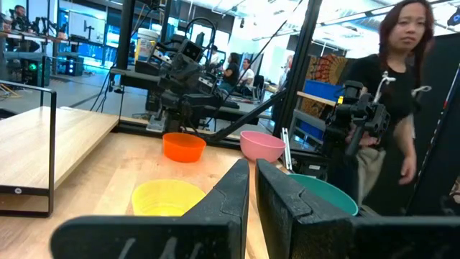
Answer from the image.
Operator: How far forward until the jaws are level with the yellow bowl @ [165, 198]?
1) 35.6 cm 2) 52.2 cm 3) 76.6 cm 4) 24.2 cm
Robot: 4) 24.2 cm
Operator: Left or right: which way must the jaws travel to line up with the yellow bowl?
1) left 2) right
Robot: 1) left
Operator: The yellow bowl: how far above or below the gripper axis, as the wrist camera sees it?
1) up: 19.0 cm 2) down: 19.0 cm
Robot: 2) down: 19.0 cm
